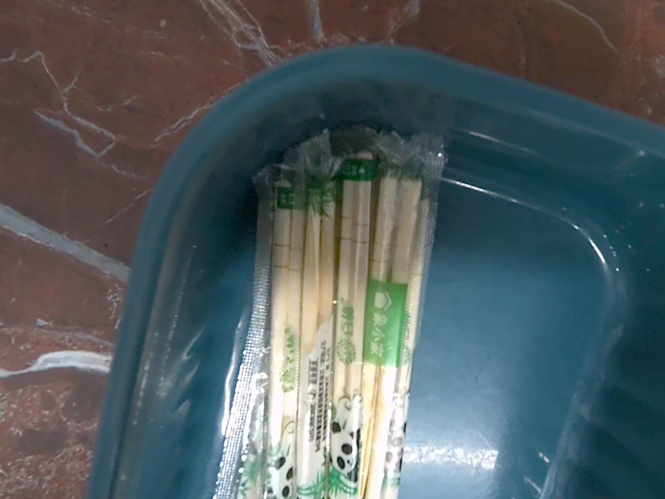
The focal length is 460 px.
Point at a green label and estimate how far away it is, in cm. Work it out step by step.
Position in the image: (386, 294)
Edge pixels: (380, 365), (387, 282)
Span in the image = √((387 − 380)² + (365 − 282)²) = 83 px
True span ≈ 2.6 cm
Depth = focal length × true span / span in the image = 460 × 2.6 / 83 = 14.4 cm
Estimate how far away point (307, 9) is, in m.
0.148
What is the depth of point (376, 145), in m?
0.139
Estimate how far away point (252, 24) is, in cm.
14.8
